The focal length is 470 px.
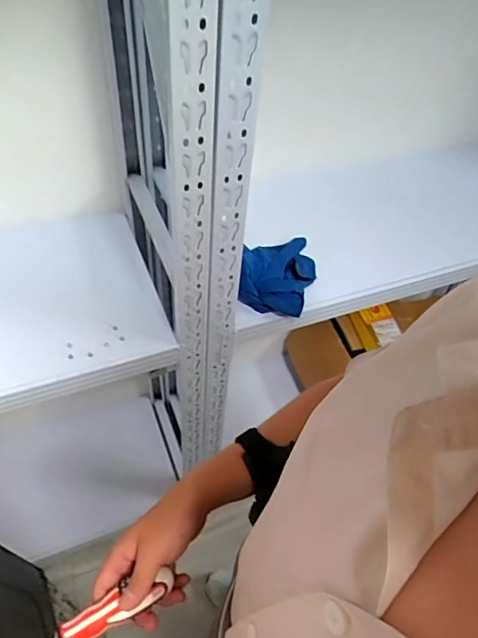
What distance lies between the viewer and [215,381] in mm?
975

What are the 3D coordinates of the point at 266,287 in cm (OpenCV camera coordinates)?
(4.9, -5.6, 85.2)

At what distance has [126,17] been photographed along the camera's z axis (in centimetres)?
83.0

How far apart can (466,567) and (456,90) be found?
1.161 meters

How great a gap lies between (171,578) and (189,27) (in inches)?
21.58

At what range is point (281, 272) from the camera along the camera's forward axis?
877 mm

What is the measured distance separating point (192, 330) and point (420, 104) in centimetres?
76.2

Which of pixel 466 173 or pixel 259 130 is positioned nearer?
pixel 259 130

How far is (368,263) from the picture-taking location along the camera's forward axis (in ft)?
4.938

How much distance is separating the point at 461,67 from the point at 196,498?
1043mm

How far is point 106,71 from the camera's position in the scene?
0.925 meters

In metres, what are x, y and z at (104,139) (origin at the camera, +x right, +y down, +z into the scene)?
(-0.302, -0.402, 1.060)

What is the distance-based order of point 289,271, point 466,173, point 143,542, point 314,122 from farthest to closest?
1. point 466,173
2. point 314,122
3. point 289,271
4. point 143,542

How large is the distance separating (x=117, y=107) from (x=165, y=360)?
1.742 ft

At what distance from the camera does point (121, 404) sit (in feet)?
5.567

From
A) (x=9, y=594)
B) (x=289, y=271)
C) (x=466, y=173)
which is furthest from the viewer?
(x=466, y=173)

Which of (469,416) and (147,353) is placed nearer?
(469,416)

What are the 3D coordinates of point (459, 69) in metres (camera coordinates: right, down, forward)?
(0.477, -0.540, 1.021)

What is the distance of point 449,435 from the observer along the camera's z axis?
220 millimetres

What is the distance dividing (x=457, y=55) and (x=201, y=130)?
2.400ft

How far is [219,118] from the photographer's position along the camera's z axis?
54.6 cm

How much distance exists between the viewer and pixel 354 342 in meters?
1.541
